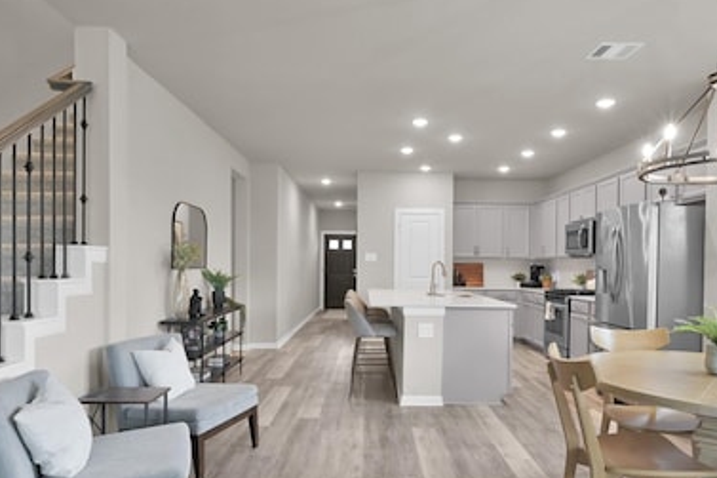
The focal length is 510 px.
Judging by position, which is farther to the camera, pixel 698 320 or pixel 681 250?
pixel 681 250

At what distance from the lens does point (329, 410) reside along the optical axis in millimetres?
4334

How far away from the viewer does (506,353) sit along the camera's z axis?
180 inches

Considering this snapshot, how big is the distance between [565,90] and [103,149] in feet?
12.1

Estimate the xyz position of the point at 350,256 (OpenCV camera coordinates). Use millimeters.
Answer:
(-218, 507, 13744)

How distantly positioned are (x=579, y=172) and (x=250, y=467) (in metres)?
6.32

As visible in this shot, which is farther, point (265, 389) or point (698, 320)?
point (265, 389)

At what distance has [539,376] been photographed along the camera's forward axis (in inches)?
224

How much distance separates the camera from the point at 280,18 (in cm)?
317

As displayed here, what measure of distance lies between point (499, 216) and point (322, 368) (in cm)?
415

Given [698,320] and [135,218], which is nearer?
[698,320]

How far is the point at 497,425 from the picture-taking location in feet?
12.9

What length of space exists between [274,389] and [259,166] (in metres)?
3.68

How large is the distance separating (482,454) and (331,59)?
9.73 ft

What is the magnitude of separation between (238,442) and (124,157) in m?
2.14

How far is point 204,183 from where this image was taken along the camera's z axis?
18.1 ft

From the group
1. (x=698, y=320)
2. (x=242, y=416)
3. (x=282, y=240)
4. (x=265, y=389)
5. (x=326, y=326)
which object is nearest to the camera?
(x=698, y=320)

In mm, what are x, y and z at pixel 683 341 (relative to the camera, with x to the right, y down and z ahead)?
(2853, 915, 4435)

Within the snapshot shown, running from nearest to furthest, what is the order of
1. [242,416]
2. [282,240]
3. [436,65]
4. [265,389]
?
[242,416], [436,65], [265,389], [282,240]

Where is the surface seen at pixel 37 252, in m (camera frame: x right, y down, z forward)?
(-2.09, 0.10, 3.26)

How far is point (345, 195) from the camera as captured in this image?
1102 centimetres

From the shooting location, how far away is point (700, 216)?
4.41 m

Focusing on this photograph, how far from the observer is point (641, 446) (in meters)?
2.21
